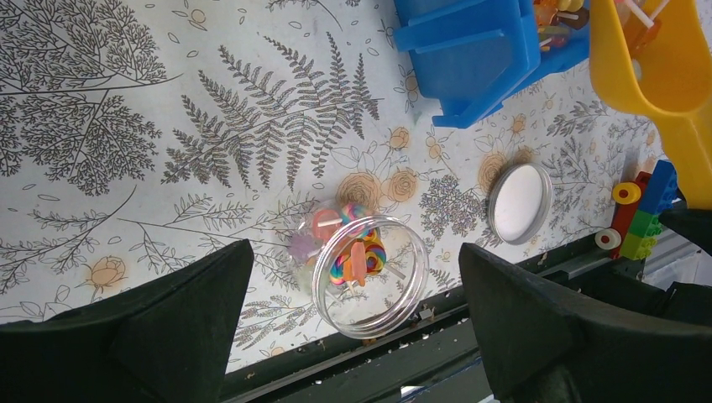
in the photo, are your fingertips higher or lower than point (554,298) higher
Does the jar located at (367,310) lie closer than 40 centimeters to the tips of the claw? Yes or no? yes
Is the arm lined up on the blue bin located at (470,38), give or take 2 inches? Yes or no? no
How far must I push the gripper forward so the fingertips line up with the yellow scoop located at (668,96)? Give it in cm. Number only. 10.3
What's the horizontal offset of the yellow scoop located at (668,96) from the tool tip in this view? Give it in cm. right by 18.5
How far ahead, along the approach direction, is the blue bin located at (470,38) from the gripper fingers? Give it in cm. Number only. 11.8
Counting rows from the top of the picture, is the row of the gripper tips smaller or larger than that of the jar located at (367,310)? smaller
